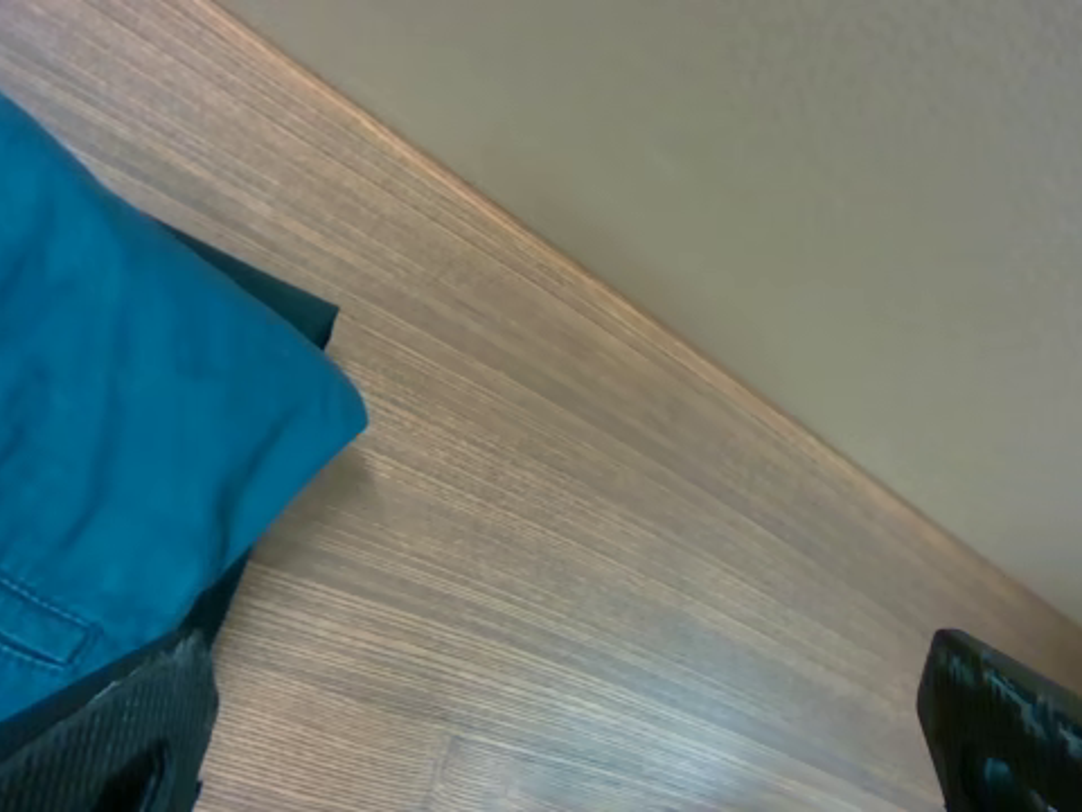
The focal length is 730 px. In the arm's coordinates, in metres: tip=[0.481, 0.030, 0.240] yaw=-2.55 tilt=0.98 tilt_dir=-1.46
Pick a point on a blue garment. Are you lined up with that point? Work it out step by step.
Blue garment: at (34, 407)
Spot straight below the gripper: (208, 678)
Error right in the picture ≈ -0.073 m
Error up in the picture ≈ 0.072 m
Picture right, in the arm's axes = (cos(yaw), sin(yaw)) = (cos(-2.55), sin(-2.55)) = (-0.830, -0.558)
Picture up, in the arm's axes = (-sin(yaw), cos(yaw)) = (0.558, -0.830)
Move = error right * picture right + error up * picture up = -0.073 * (-0.830, -0.558) + 0.072 * (0.558, -0.830) = (0.101, -0.019) m
Target = tip + move = (0.481, 0.030) + (0.101, -0.019) = (0.582, 0.011) m
Length of the move = sqrt(0.101^2 + (-0.019)^2) = 0.103 m
Lined up (within 0.02 m)? 0.103 >= 0.02, so no
